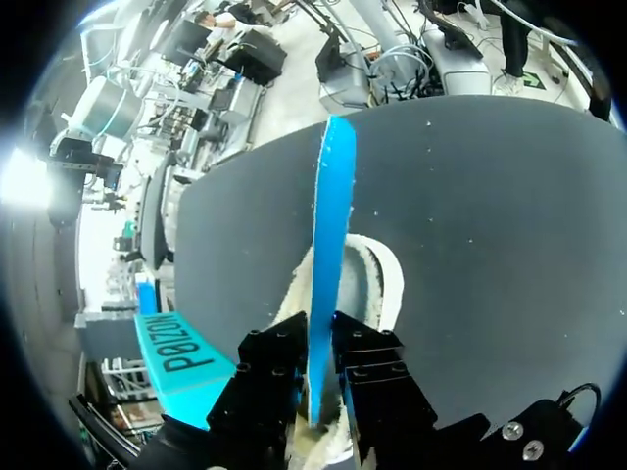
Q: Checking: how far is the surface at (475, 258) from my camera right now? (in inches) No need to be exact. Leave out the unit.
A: 5
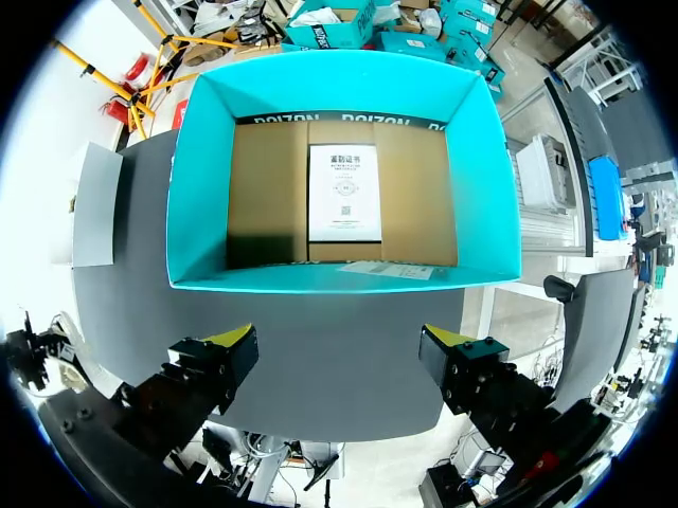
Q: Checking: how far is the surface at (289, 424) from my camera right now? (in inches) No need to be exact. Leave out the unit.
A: 14
